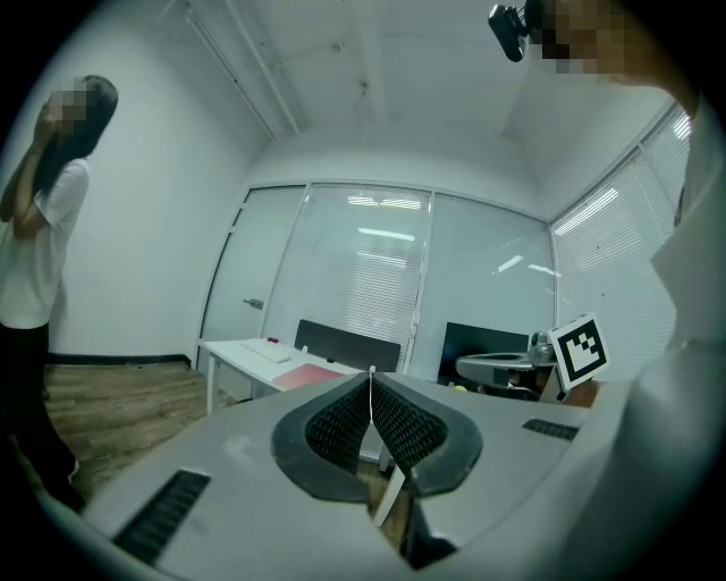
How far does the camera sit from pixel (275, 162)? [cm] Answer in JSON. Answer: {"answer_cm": 172.0}
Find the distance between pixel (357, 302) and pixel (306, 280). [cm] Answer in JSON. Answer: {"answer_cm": 46.6}
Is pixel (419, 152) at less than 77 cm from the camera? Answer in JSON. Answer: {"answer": false}
